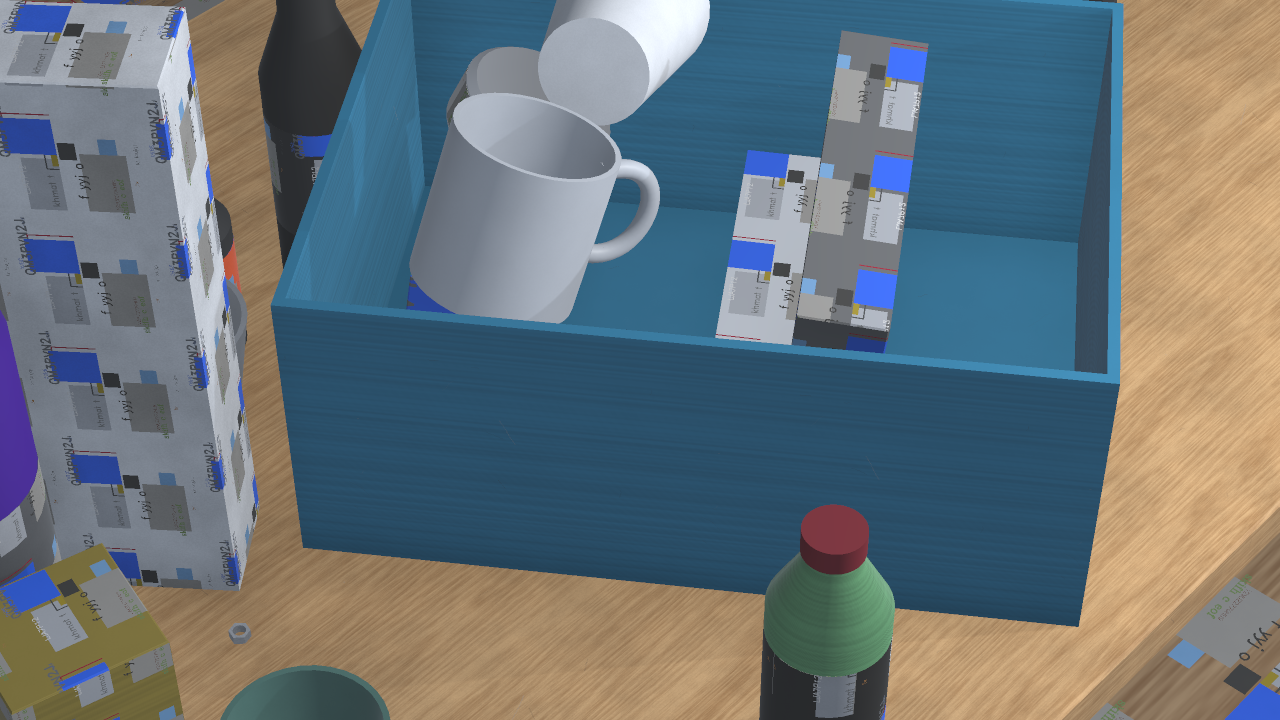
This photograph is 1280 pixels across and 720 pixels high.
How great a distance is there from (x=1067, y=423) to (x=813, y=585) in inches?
6.22

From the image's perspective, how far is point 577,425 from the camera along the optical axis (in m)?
1.274

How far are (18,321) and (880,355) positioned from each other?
40.1 cm

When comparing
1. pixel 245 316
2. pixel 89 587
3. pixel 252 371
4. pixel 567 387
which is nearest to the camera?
pixel 89 587

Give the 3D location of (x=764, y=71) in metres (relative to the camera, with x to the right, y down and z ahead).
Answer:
(0.070, -0.163, 1.480)

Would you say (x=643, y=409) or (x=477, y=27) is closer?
(x=643, y=409)

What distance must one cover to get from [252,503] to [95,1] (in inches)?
65.52

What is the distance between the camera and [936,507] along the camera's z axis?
1.279 meters

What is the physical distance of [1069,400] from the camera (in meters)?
1.218

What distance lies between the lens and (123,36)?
45.12 inches

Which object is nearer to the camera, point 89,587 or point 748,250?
point 89,587

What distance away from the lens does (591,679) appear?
1299 mm

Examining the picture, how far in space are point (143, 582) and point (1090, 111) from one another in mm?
579

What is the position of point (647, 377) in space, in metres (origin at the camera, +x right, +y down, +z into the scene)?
(0.004, 0.008, 1.245)

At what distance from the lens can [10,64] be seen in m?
1.132

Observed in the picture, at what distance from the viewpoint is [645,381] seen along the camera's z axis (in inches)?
49.11

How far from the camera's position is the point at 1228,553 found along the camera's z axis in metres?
1.361
